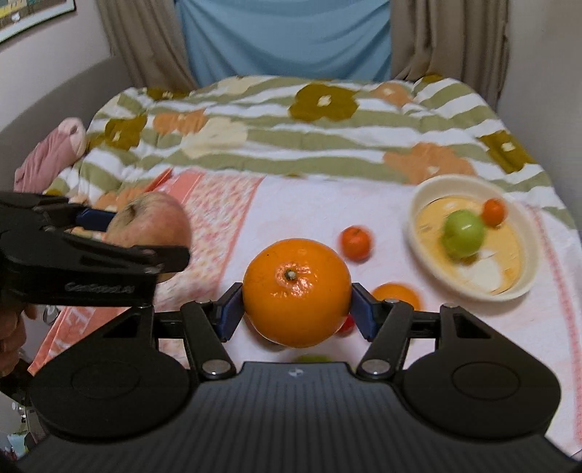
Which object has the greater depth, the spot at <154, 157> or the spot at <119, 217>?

spot at <154, 157>

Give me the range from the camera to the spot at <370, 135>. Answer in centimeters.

78.0

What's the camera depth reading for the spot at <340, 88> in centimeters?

92.2

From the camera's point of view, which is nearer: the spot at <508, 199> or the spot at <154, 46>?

spot at <508, 199>

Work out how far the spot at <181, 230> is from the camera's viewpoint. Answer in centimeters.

18.2

